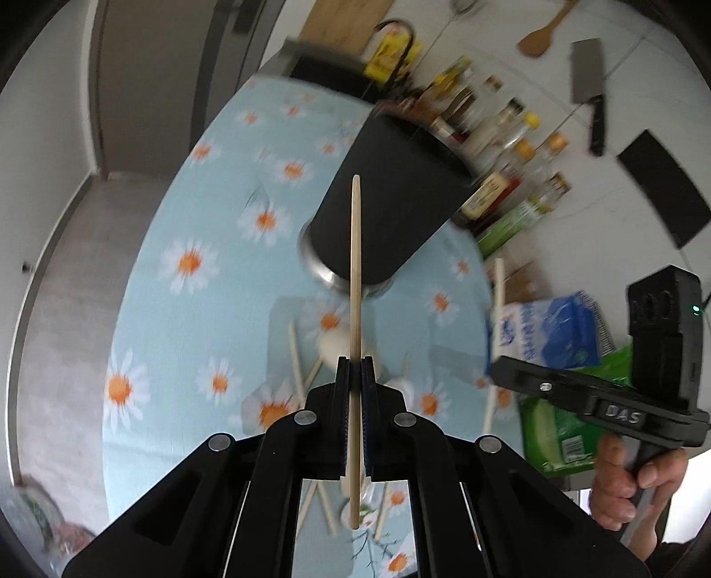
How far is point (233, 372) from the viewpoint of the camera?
201 millimetres

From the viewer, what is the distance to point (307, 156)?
1.221 feet

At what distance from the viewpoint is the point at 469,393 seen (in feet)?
0.97

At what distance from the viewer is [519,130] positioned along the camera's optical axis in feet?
1.20

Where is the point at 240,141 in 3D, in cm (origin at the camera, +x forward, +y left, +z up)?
(33.1, 17.1, 23.0)

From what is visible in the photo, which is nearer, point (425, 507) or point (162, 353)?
point (425, 507)

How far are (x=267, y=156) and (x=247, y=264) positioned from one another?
0.19 m

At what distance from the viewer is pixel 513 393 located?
32.9 centimetres

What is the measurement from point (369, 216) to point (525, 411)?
34.3 centimetres

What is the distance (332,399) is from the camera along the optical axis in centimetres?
9.1

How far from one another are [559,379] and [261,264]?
0.872 feet

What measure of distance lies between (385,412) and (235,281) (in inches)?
8.00

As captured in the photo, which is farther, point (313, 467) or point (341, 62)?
point (341, 62)

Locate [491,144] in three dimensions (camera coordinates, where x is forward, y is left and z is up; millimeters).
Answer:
(428, -261, 297)

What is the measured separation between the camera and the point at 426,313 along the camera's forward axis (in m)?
0.32

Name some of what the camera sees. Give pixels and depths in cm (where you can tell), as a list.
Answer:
- blue daisy tablecloth (177,311): 20.0 cm
- green package (560,422): 26.0 cm
- wooden spatula (539,38)
- cleaver (589,84)
- tall black cup (391,208): 19.6 cm
- blue-and-white bag (551,329): 30.2 cm

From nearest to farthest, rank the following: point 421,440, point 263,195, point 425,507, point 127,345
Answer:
point 425,507
point 421,440
point 127,345
point 263,195

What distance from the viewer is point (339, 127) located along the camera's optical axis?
0.46m
